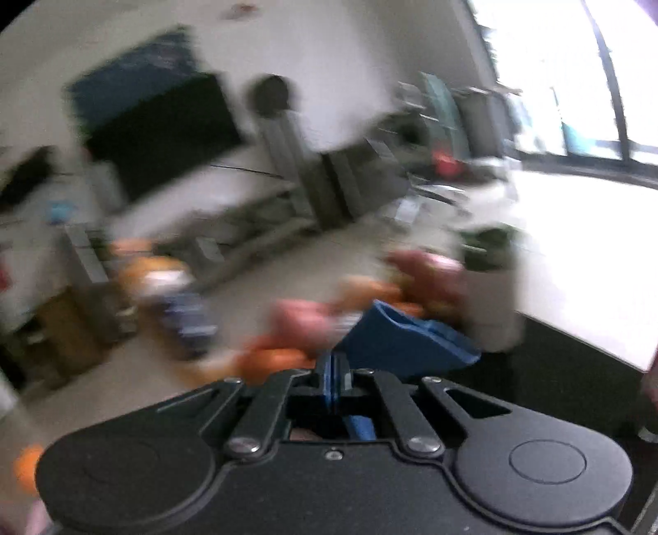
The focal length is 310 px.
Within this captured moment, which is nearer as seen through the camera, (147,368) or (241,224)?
(147,368)

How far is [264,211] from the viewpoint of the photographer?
2.154 metres

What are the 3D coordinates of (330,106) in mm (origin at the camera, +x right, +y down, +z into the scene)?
(-39, -1473, 2236)

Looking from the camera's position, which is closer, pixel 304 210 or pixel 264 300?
pixel 264 300

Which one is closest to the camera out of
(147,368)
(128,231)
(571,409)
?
(571,409)

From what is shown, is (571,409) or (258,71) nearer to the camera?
(571,409)

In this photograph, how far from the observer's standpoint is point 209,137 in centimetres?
195.0

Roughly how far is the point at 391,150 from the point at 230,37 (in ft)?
5.302

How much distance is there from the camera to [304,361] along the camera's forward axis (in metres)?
0.361

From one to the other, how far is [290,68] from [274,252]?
1.539 meters

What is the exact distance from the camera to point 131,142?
5.630 feet

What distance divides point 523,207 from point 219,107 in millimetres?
2194

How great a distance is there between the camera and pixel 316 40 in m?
2.001

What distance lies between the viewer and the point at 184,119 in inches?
72.09

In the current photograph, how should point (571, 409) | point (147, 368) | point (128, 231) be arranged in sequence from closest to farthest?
point (571, 409) < point (147, 368) < point (128, 231)

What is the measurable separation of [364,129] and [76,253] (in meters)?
2.531

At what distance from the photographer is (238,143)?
2047mm

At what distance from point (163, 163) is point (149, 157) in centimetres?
13.2

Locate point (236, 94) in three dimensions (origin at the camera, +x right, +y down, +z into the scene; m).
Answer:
(-0.755, -1.452, 1.927)

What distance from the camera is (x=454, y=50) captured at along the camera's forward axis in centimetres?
190.5

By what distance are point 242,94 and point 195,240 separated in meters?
1.174

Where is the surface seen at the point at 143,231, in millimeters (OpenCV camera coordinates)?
(-1448, -395, 1964)

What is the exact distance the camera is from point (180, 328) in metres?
0.317
